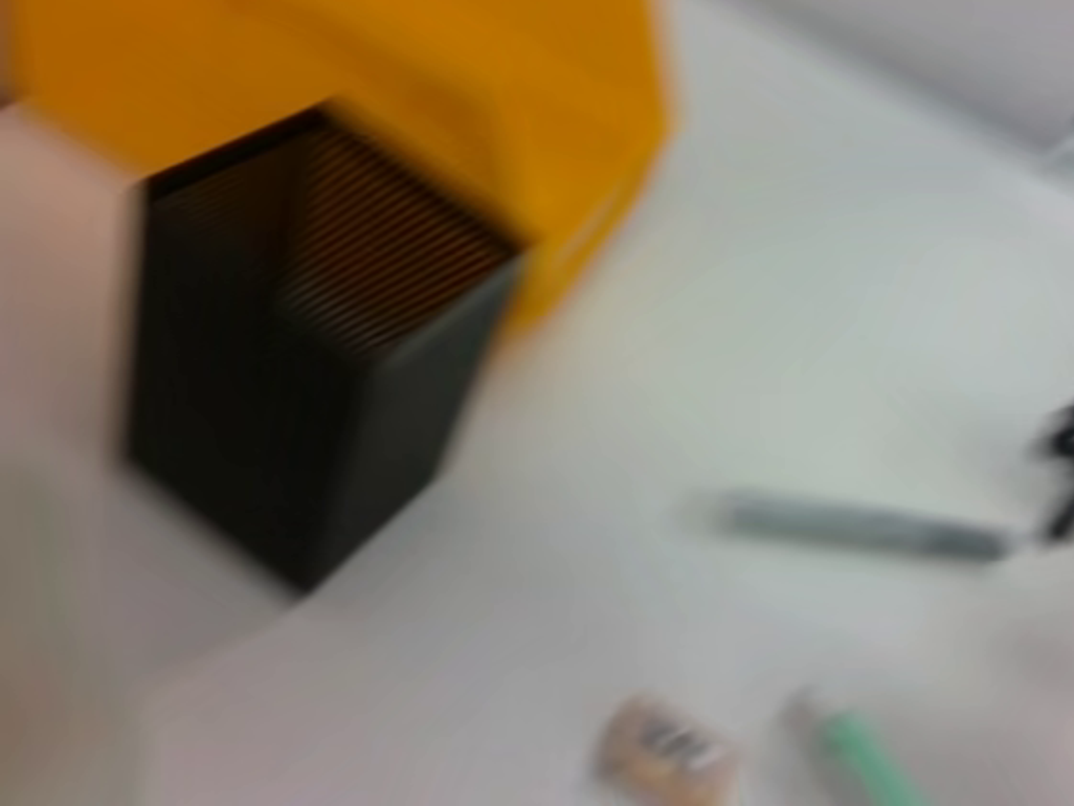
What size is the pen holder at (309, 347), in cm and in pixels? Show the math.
Real size ≈ 11.3 cm
Edge pixels: (176, 498), (399, 163)
Size in pixels = √((399 − 176)² + (498 − 163)²) = 402 px
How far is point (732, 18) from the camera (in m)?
0.717
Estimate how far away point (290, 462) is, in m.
0.297
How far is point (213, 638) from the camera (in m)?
0.320
